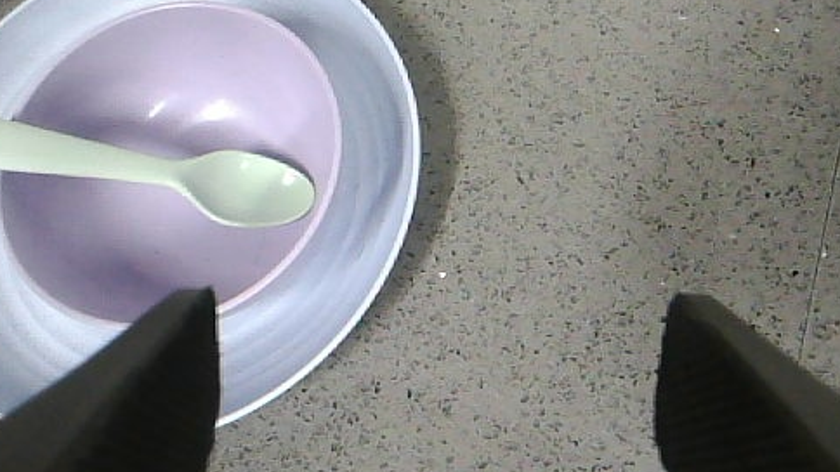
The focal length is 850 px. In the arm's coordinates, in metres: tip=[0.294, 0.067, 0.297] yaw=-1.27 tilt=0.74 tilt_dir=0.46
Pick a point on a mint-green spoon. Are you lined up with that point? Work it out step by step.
Mint-green spoon: at (243, 188)
Going straight down, the gripper lands at: (519, 423)
Gap right in the image ≈ -0.113 m
Gap up in the image ≈ 0.093 m
Image right, in the arm's axes = (cos(yaw), sin(yaw)) = (cos(-1.27), sin(-1.27)) = (0.296, -0.955)
Image up, in the arm's axes = (-sin(yaw), cos(yaw)) = (0.955, 0.296)
Move = gap right × image right + gap up × image up = -0.113 × (0.296, -0.955) + 0.093 × (0.955, 0.296) = (0.055, 0.135) m
Goal = tip + move = (0.294, 0.067) + (0.055, 0.135) = (0.349, 0.202) m
Length of the move = √(0.055² + 0.135²) = 0.146 m
Lined up (within 0.02 m)? 0.146 ≥ 0.02, so no
